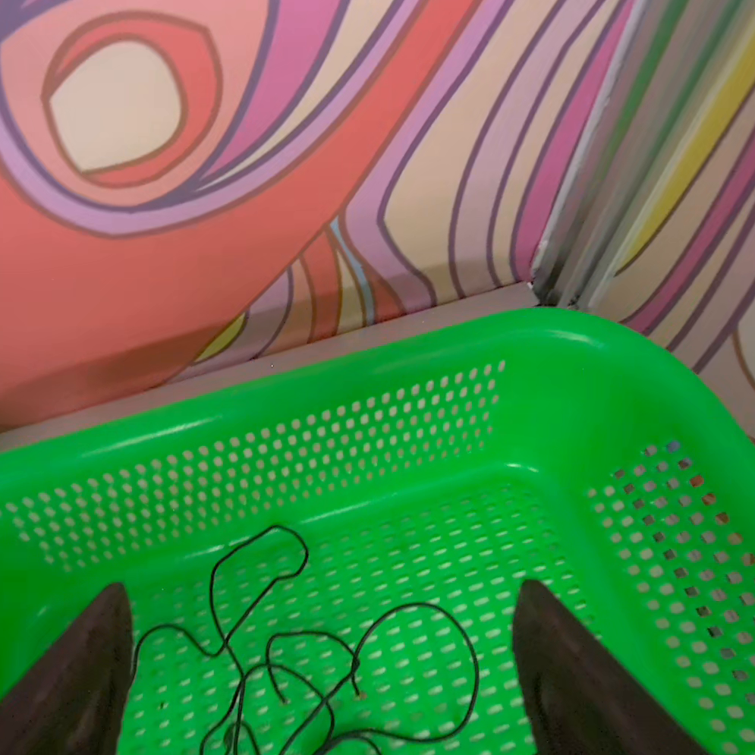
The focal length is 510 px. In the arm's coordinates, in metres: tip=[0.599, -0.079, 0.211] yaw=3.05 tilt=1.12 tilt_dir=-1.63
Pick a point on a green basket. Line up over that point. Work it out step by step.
Green basket: at (497, 451)
Spot straight below the gripper: (344, 688)
Gap right in the image: about 0.091 m
Gap up in the image: about 0.105 m
Image right, in the arm's axes = (cos(yaw), sin(yaw)) = (cos(3.05), sin(3.05)) = (-0.996, 0.091)
Image up, in the arm's axes = (-sin(yaw), cos(yaw)) = (-0.091, -0.996)
Move = gap right * image right + gap up * image up = 0.091 * (-0.996, 0.091) + 0.105 * (-0.091, -0.996) = (-0.100, -0.096) m
Target = tip + move = (0.599, -0.079) + (-0.100, -0.096) = (0.499, -0.175) m
Length of the move = sqrt((-0.100)^2 + (-0.096)^2) = 0.139 m
Lined up to begin with (within 0.02 m)? 0.139 >= 0.02, so no
